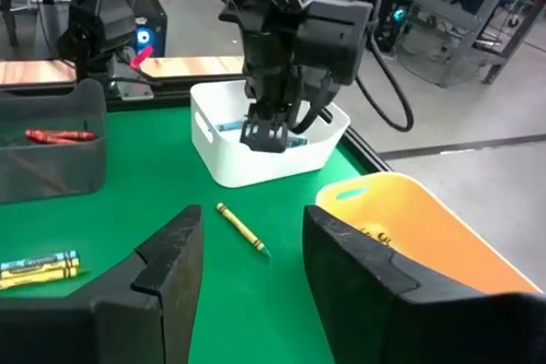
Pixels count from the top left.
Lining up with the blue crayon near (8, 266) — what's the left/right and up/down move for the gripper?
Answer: Move 21.7 cm to the left and 15.2 cm down.
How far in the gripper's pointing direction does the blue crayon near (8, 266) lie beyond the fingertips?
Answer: The blue crayon near (8, 266) is 18.2 cm ahead.
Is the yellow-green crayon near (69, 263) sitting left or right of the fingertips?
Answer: Left!
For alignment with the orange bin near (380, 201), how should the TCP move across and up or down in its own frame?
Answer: To center the orange bin near (380, 201) on the tool axis, the gripper moves 17.3 cm to the right and 13.6 cm down.
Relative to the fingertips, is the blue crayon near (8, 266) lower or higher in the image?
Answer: The blue crayon near (8, 266) is lower in the image.
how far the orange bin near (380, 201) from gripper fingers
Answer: It's 36.2 cm.
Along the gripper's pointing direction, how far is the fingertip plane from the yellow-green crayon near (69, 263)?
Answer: I'd say 19.2 cm.
